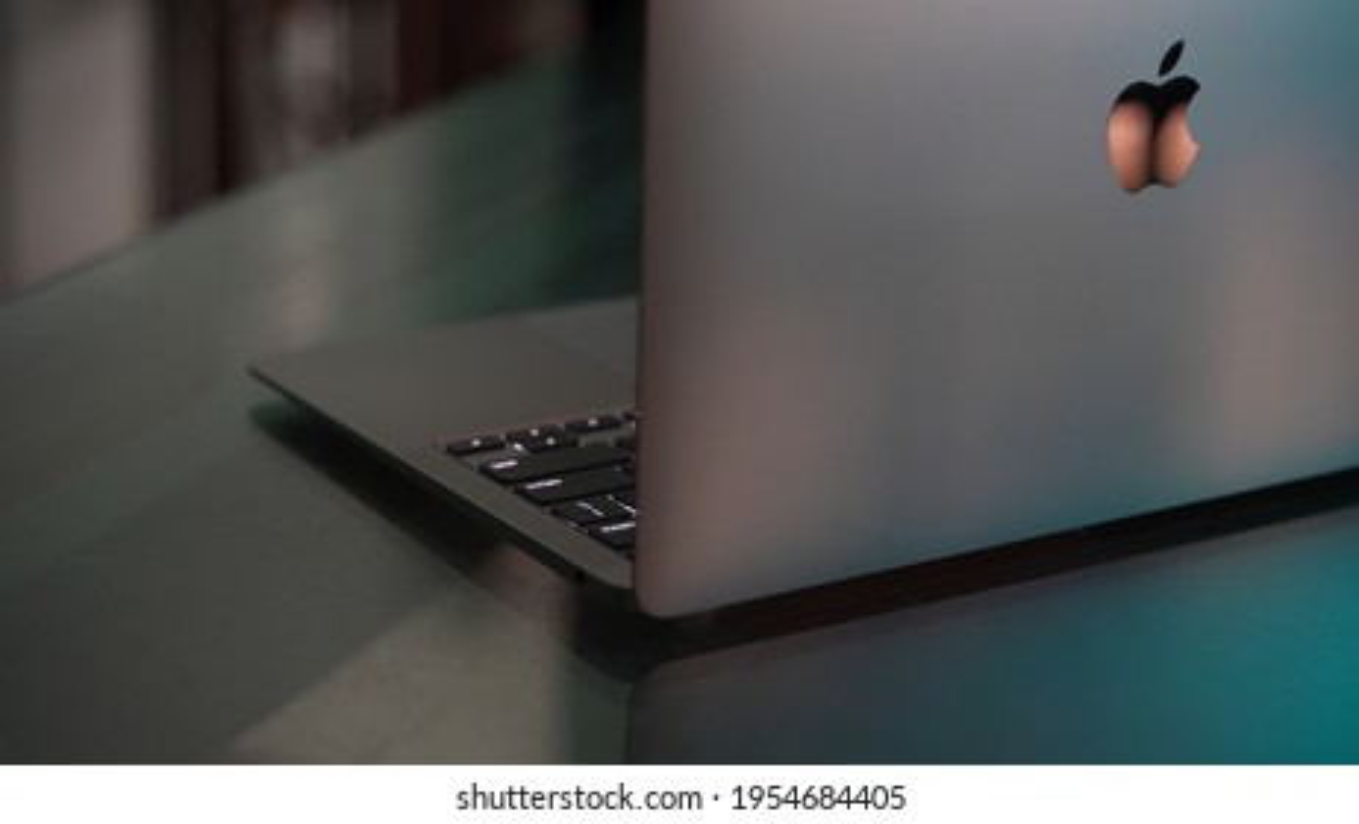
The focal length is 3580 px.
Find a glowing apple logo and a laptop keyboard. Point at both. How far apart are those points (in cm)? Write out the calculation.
Glowing apple logo: pixel (1154, 130), depth ≈ 101.0 cm
Laptop keyboard: pixel (569, 472), depth ≈ 104.2 cm
Difference in the image plane ≈ 19.2 cm
Depth difference = 104.2 - 101.0 = 3.2 cm
Distance = sqrt(difference in the image plane^2 + depth difference^2) = sqrt(19.2^2 + 3.2^2) = 19.5 cm
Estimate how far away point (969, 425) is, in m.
1.00
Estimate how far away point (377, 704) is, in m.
0.95
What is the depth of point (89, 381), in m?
1.23
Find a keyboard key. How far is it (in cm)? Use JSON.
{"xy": [554, 463], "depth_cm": 105.1}
